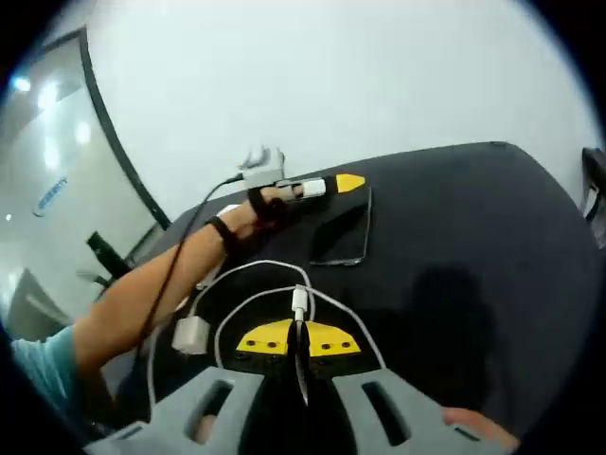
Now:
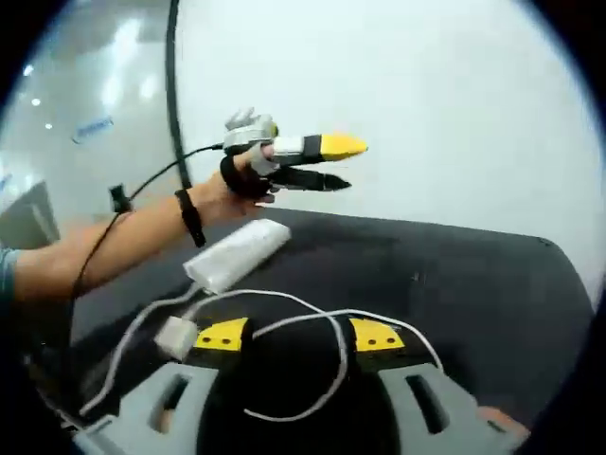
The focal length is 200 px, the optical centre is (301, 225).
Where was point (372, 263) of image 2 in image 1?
[329, 212]
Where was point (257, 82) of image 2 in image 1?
[181, 90]
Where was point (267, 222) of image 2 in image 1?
[231, 209]
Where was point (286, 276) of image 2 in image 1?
[260, 248]
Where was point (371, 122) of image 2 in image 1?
[293, 89]
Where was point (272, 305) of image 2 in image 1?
[255, 276]
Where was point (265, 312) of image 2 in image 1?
[252, 283]
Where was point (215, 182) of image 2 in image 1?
moved
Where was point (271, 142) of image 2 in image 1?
moved
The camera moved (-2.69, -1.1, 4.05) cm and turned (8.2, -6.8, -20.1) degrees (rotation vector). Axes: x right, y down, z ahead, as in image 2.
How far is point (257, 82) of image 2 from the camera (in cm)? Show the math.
In image 1: (181, 90)
Lens distortion: too large to triangulate
Depth: about 48.1 cm
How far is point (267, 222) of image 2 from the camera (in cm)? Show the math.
In image 1: (231, 209)
Lens distortion: small
Corrected for the turn = (231, 209) rotated by (-8.2, 6.8, 20.1) degrees = (261, 219)
Parallax in x = 261 - 267 = -6 px, too small to triangulate
Depth: about 42.3 cm
